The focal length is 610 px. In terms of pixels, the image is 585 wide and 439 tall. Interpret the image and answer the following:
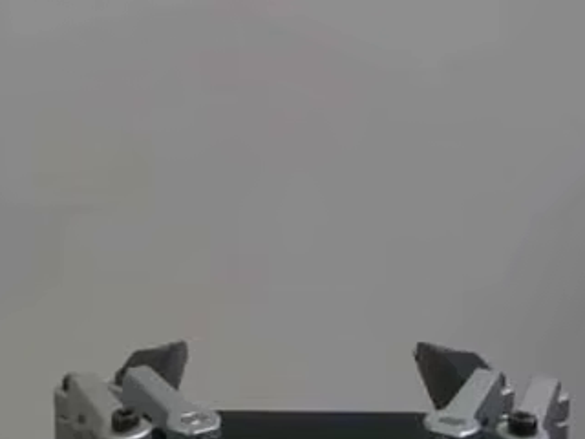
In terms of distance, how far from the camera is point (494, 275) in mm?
561

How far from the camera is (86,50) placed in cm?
62.6

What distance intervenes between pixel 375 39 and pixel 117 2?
0.27 meters

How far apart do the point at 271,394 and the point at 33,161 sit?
0.33m

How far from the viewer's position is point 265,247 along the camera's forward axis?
581mm

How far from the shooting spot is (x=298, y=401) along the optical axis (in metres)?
0.56

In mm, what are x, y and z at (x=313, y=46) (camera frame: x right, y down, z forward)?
(21, -173, 609)

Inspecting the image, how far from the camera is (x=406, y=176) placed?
58.1cm

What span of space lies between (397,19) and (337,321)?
30.3 cm

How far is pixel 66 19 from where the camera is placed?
24.86 inches

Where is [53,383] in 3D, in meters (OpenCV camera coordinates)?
(-0.231, 0.158, 0.577)

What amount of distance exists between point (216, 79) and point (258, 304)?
0.753 ft

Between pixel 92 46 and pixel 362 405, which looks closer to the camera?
pixel 362 405

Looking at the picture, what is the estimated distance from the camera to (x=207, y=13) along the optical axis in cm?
62.3

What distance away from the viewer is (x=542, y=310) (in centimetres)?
55.4

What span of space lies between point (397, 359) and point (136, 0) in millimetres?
447

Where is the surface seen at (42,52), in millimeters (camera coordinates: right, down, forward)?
(-263, -176, 628)

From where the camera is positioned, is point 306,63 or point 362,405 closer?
point 362,405

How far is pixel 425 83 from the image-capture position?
1.948ft

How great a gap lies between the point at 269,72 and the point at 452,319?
296mm
